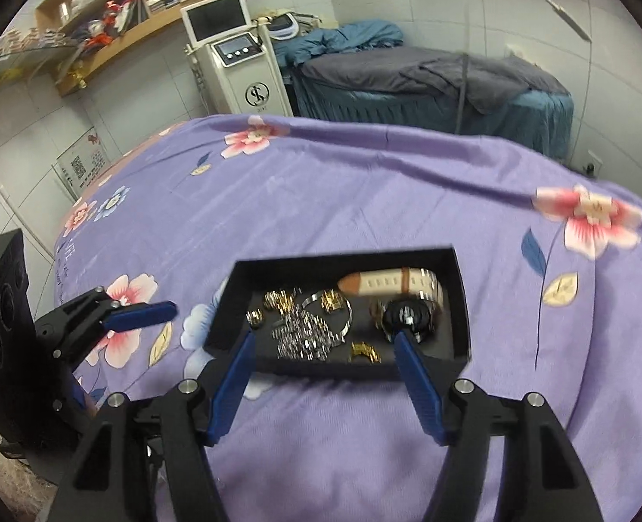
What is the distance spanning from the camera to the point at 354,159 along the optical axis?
36.5 cm

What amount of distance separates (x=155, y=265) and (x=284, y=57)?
169.2 centimetres

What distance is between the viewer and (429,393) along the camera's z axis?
0.073m

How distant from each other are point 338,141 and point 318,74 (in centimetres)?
114.3

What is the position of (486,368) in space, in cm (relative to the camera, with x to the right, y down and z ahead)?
(12.3, 7.9, 15.6)

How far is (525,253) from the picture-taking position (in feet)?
0.660

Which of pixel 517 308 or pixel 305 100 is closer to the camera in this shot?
pixel 517 308

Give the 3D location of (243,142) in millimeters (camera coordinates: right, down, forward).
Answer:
(-172, -264, 529)

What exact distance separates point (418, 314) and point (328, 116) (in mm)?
1497

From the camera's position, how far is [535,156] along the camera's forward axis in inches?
9.94

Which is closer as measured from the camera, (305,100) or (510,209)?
(510,209)

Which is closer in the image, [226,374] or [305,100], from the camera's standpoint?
[226,374]

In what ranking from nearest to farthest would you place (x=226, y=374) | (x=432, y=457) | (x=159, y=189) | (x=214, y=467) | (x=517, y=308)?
1. (x=226, y=374)
2. (x=432, y=457)
3. (x=214, y=467)
4. (x=517, y=308)
5. (x=159, y=189)

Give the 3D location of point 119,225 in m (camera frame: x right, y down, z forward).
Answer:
(-0.437, -0.078, 0.447)

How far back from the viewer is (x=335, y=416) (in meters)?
0.169

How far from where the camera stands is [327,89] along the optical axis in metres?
1.201

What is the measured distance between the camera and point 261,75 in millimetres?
1112

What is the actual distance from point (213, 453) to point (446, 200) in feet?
1.144

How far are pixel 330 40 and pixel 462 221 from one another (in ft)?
5.511

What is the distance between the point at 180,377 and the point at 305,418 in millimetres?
135

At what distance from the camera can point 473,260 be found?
220 mm

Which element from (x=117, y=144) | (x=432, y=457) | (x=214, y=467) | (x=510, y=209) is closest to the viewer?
(x=432, y=457)

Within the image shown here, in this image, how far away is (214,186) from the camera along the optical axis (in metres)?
0.432
